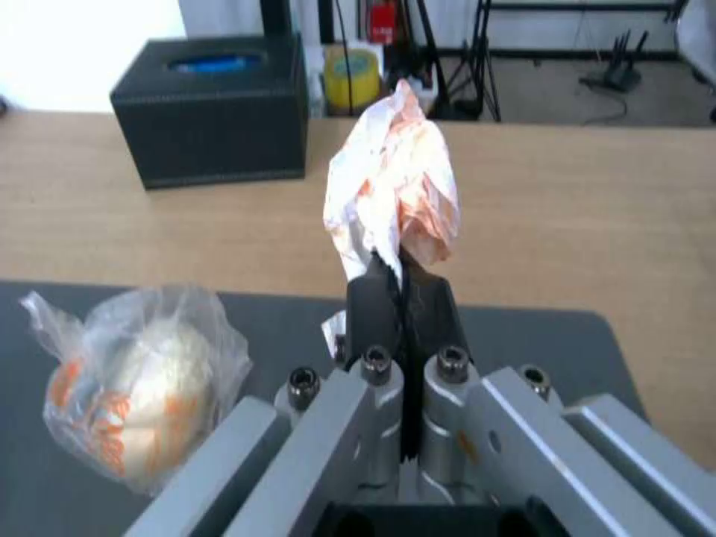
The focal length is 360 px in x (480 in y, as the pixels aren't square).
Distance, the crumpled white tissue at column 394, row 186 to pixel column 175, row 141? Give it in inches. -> Approximately 14.6in.
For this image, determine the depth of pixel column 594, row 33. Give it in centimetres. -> Around 240.1cm.
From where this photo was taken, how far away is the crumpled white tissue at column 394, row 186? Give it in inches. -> The crumpled white tissue at column 394, row 186 sits about 5.3in away.
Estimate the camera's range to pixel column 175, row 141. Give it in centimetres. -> Somewhere near 41.7cm.
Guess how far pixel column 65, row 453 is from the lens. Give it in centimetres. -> Maybe 27.6cm.
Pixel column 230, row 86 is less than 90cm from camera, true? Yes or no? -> yes
